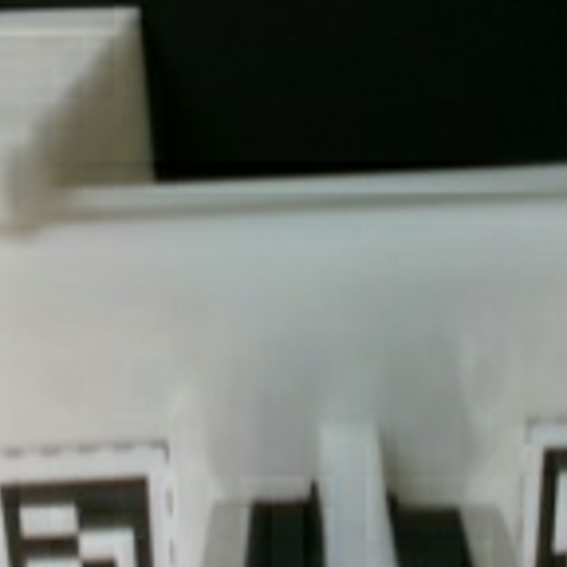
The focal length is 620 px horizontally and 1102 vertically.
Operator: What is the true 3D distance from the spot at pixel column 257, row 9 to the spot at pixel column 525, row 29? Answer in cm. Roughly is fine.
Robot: Straight line: 6 cm.
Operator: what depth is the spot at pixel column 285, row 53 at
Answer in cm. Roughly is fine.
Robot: The spot at pixel column 285, row 53 sits about 13 cm away.
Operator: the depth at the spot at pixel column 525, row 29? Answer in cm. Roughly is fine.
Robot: The camera is 12 cm from the spot at pixel column 525, row 29.
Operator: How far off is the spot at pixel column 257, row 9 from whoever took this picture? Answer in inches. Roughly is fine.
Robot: 5 in or so.
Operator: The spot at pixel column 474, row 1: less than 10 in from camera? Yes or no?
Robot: Yes
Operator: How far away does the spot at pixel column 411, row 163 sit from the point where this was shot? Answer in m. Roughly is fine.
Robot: I'd say 0.13 m.
